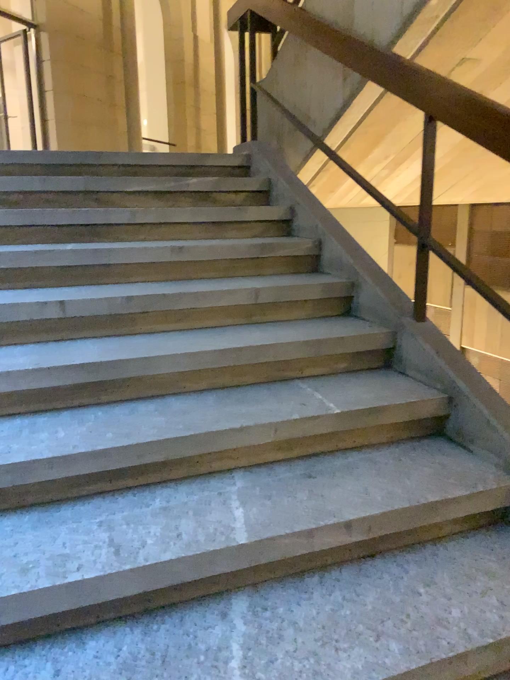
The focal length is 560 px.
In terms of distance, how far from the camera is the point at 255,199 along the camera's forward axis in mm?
3010

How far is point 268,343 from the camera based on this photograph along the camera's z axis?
1.98m

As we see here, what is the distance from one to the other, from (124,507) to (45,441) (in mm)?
280

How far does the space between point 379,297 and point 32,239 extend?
1472mm

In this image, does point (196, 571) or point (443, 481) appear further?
point (443, 481)

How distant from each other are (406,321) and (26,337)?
1366 mm

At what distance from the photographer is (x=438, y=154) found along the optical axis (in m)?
3.50

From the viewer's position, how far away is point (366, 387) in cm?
195

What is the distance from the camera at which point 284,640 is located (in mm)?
1209

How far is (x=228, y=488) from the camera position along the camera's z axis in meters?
1.57

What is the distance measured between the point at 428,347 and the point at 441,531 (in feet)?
2.12

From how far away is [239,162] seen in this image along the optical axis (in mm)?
3293

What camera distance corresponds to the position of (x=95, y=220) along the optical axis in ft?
8.65

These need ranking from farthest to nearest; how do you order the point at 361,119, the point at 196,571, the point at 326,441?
the point at 361,119, the point at 326,441, the point at 196,571

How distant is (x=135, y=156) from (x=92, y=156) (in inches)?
8.8

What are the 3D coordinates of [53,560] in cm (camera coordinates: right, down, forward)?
(-45, 51, 125)

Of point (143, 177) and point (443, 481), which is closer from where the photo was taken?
point (443, 481)

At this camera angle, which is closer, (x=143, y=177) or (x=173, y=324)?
(x=173, y=324)

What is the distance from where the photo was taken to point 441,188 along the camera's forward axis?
3.59 metres

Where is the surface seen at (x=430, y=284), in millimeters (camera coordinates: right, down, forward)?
(636, -174, 2035)

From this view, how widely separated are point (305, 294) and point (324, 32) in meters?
1.16

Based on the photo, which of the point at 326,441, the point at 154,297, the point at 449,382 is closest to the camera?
the point at 326,441

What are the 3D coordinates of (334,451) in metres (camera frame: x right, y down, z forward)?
(0.25, 0.37, 1.77)
